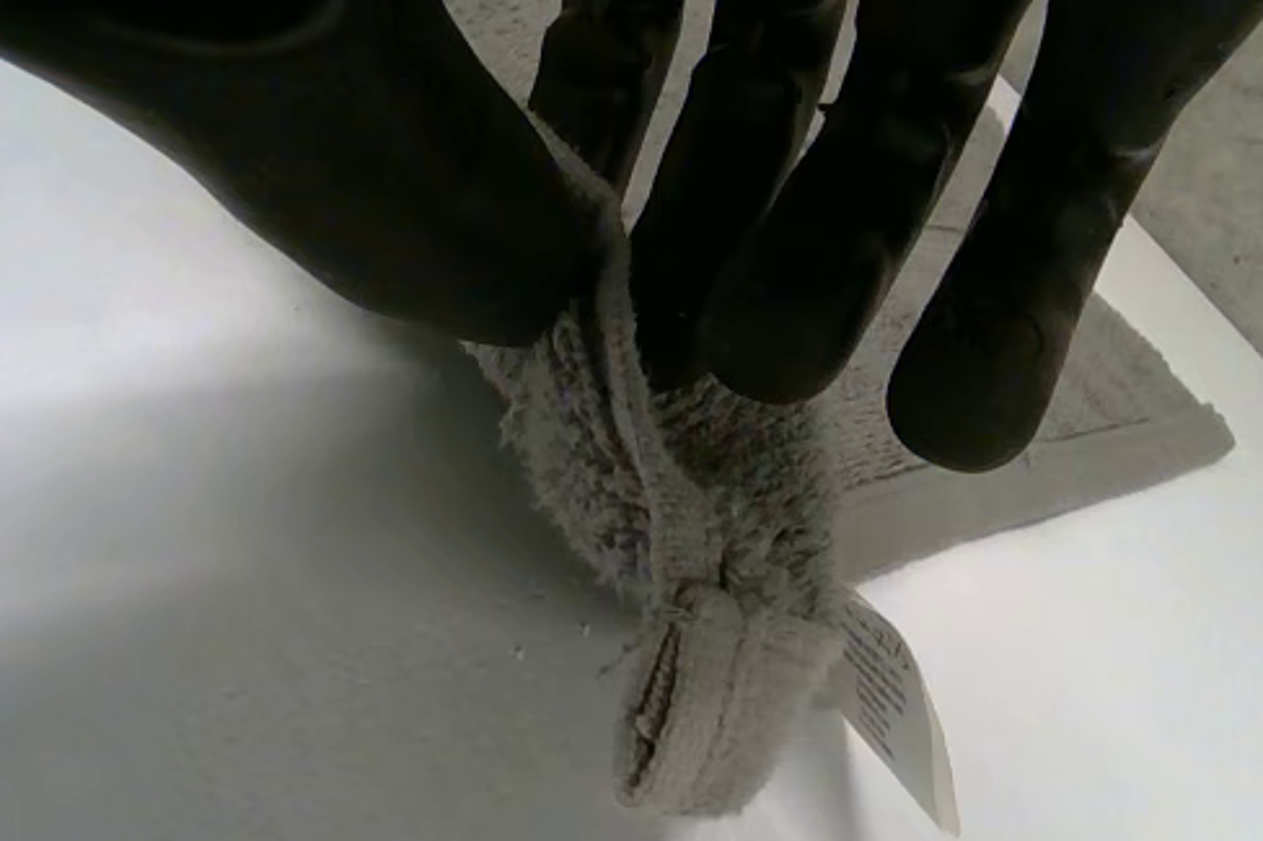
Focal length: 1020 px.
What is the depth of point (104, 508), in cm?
12.5
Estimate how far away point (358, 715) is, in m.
0.126
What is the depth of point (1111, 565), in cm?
27.7
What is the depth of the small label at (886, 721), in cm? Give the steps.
Physical span ≈ 1.3 cm
Opposite edges: (861, 735), (930, 700)
Span in the image = √((930 - 861)² + (735 - 700)²) = 77 px
Depth = focal length · physical span / span in the image = 1020 · 1.3 / 77 = 17.2 cm
